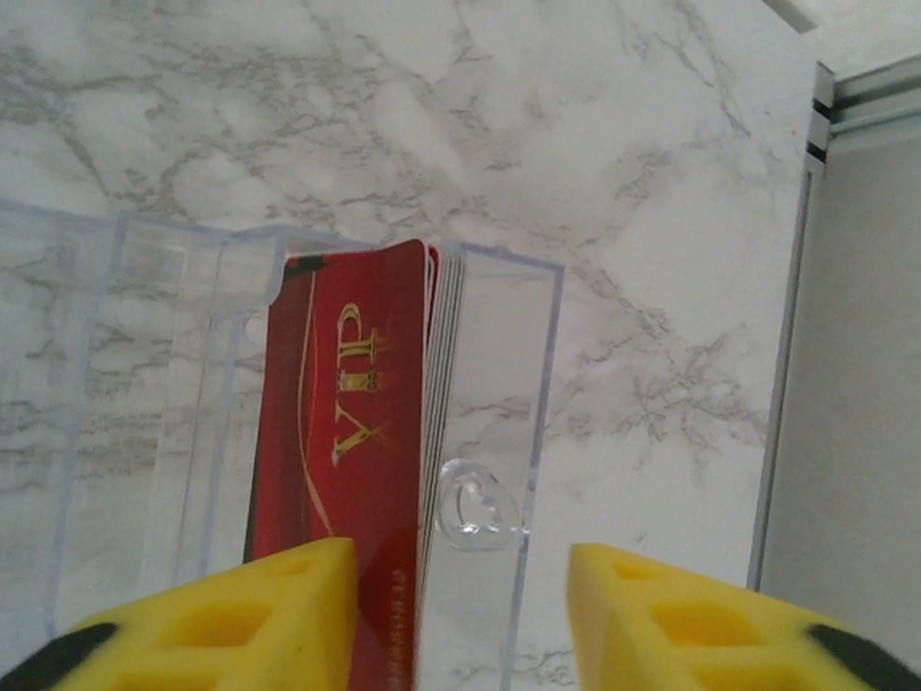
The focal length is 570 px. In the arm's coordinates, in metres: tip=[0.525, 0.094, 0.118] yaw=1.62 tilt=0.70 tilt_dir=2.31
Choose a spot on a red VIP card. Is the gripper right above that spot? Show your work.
Red VIP card: at (340, 425)
Where the gripper would land: (288, 461)
Gap right in the image ≈ -0.013 m (as if seen from straight overhead; perspective puts the point's pixel right of the landing spot)
Gap up in the image ≈ 0.022 m
Image right, in the arm's axes = (cos(yaw), sin(yaw)) = (cos(1.62), sin(1.62)) = (-0.049, 0.999)
Image up, in the arm's axes = (-sin(yaw), cos(yaw)) = (-0.999, -0.049)
Move = gap right × image right + gap up × image up = -0.013 × (-0.049, 0.999) + 0.022 × (-0.999, -0.049) = (-0.021, -0.014) m
Goal = tip + move = (0.525, 0.094) + (-0.021, -0.014) = (0.504, 0.080) m
Distance to move = √((-0.021)² + (-0.014)²) = 0.025 m
Lined up (within 0.02 m)? 0.025 ≥ 0.02, so no
